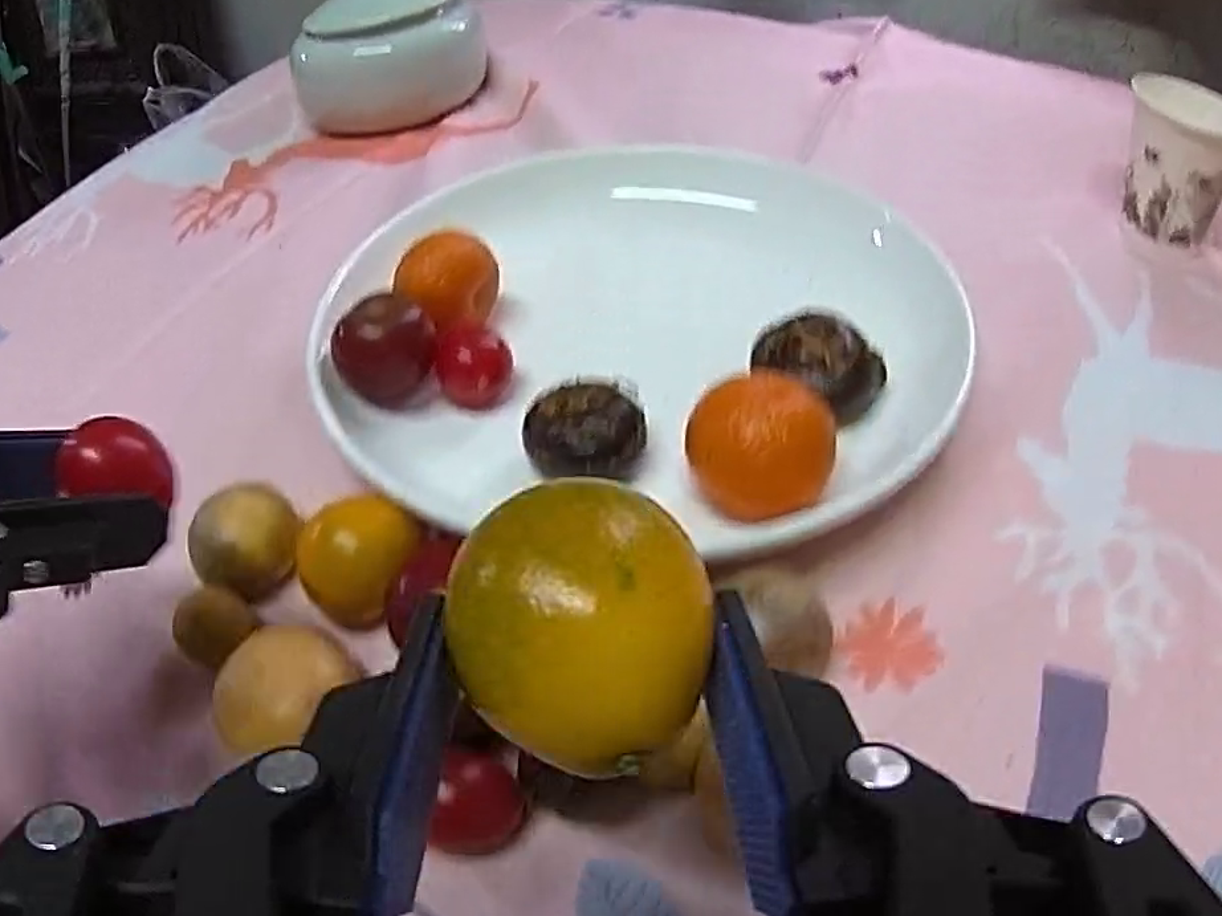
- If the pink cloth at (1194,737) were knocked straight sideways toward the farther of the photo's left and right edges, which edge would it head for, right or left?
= left
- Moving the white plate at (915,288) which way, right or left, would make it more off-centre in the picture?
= right
